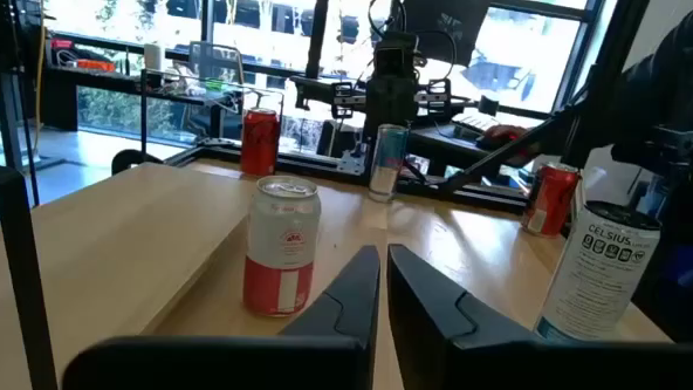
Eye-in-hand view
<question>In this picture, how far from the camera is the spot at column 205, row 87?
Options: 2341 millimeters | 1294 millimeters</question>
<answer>2341 millimeters</answer>
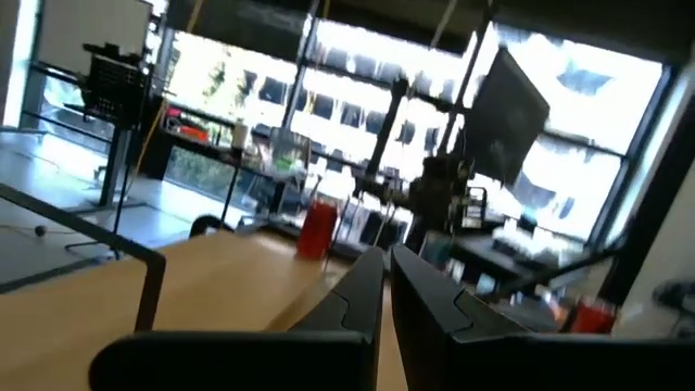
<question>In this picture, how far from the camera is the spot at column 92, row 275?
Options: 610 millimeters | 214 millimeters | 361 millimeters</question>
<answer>361 millimeters</answer>
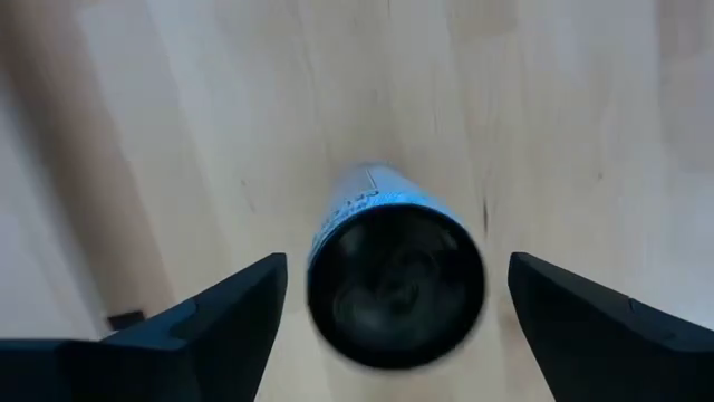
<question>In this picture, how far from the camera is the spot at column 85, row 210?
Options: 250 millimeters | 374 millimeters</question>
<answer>250 millimeters</answer>
